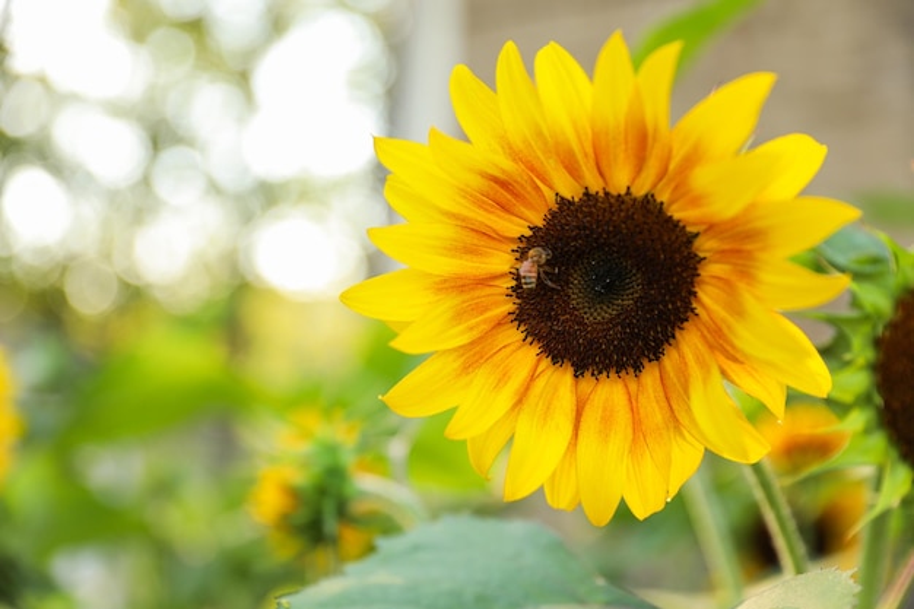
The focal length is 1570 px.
Let me know the depth of the brown disc florets at (605, 282). I need it in cm. No need to be exact.
47
Edge to edge, how wide is the sunflower at (600, 273), in cm? No need to be exact.
15
I'm curious how wide the brown disc florets at (605, 282) is. I need it in cm. No need to be exact.
5
I'd like the real length of the yellow petal at (459, 186), please. I need it in cm. No need to be exact.
5
